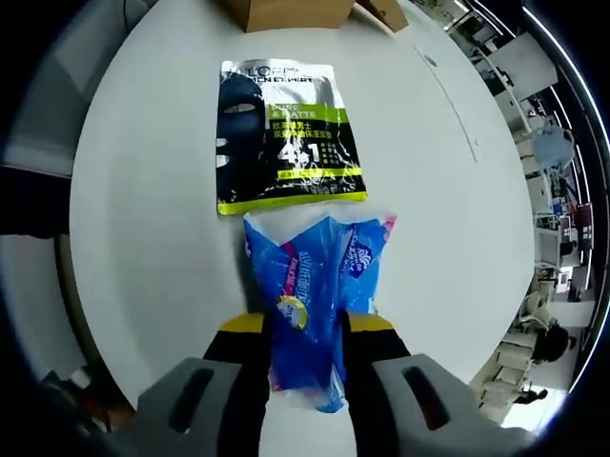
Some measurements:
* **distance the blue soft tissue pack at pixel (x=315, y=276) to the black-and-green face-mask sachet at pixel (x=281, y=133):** 4.6 inches.
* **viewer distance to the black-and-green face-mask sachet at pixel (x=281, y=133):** 6.0 inches.
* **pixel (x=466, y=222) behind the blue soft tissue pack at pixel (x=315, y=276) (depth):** 4.7 inches.
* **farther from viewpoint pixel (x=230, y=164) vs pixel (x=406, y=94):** Pixel (x=406, y=94).
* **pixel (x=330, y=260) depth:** 3.8 inches.
